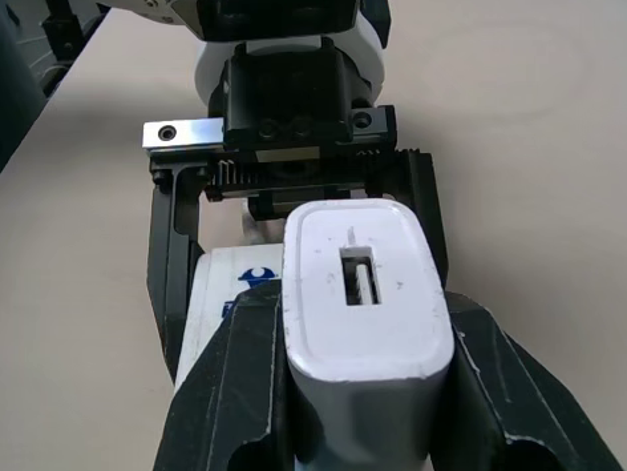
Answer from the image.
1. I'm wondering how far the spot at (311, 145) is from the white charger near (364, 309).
8.1 cm
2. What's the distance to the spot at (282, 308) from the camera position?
8.0 cm
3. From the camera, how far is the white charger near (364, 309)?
7.3 cm
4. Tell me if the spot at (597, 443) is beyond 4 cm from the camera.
Yes
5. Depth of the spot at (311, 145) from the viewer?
14.5 cm
